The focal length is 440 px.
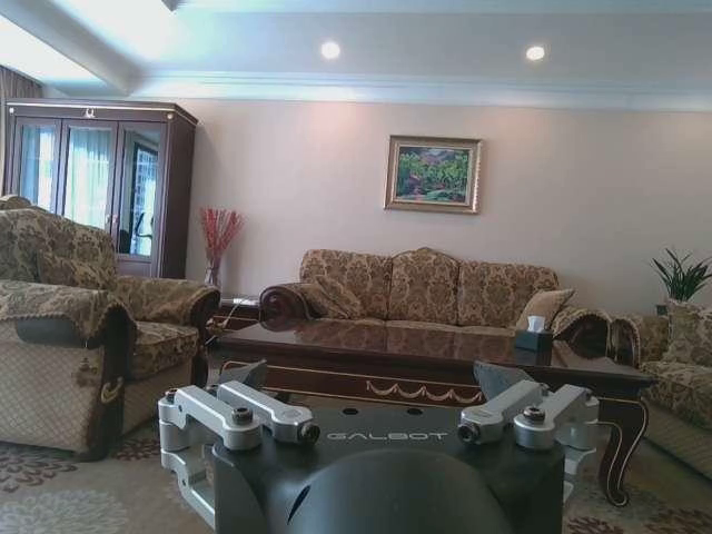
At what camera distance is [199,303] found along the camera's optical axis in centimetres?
242.2

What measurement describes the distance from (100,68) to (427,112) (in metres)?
2.81

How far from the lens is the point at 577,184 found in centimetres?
359.4

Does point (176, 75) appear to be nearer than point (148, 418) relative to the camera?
No

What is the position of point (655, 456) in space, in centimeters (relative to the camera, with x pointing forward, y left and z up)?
(212.5, -150.4, -92.4)

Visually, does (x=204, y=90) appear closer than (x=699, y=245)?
No

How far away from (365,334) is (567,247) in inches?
91.18

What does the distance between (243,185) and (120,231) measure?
110.4cm

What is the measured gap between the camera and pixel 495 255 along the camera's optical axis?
3675 mm

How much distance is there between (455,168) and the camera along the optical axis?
3.70 m

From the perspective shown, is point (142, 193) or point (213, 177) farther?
point (213, 177)

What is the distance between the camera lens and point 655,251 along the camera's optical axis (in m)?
3.50

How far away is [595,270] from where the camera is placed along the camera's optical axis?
3563 millimetres

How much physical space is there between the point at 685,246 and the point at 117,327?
4051mm

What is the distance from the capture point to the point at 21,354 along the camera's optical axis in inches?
64.95

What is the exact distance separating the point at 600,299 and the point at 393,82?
8.280 feet

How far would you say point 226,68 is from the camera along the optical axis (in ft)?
12.62

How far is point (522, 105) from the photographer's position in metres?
3.66

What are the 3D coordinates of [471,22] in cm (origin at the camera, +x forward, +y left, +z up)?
(296.1, -82.5, 168.9)

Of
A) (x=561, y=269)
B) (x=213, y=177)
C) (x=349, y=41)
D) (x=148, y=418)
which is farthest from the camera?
(x=213, y=177)

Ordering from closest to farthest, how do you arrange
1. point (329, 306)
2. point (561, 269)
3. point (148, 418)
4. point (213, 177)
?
point (148, 418) < point (329, 306) < point (561, 269) < point (213, 177)

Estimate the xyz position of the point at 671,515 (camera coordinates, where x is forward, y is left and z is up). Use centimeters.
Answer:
(158.9, -117.8, -90.6)

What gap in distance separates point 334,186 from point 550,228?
1.86 m
